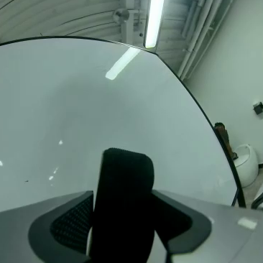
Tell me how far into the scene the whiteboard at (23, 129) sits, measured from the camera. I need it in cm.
Roughly 12.4 cm.
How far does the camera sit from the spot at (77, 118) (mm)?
Roughly 176 mm.
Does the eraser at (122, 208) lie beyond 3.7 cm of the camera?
Yes.
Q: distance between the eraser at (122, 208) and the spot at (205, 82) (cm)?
Roughly 255.4 cm.
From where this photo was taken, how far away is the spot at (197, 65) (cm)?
Roughly 186.0 cm.
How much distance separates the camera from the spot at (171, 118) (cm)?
Roughly 30.5 cm.
